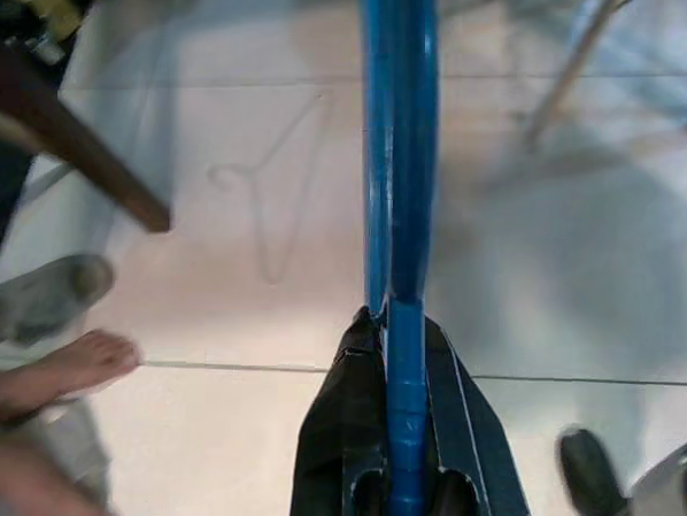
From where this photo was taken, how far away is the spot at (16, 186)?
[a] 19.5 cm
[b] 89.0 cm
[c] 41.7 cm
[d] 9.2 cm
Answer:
b
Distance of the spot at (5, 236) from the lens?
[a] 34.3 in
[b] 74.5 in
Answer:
a
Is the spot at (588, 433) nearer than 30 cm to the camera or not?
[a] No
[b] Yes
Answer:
a
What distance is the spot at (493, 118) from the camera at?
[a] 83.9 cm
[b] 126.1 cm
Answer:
a
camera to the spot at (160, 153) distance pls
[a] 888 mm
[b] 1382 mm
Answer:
a
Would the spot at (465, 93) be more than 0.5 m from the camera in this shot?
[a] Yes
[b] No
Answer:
a
